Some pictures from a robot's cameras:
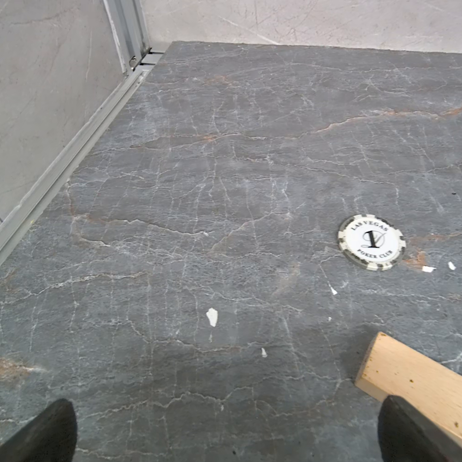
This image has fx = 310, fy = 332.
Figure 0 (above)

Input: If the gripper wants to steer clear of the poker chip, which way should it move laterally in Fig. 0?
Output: left
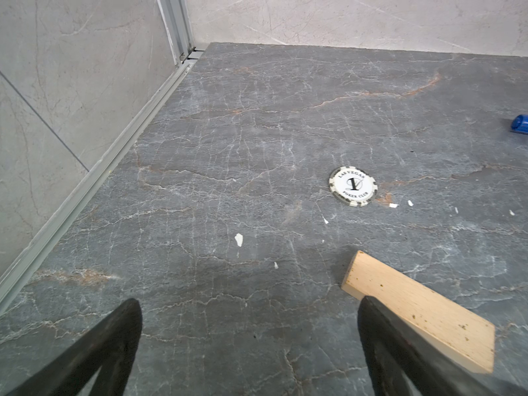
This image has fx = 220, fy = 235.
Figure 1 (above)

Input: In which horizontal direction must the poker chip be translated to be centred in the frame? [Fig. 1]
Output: left
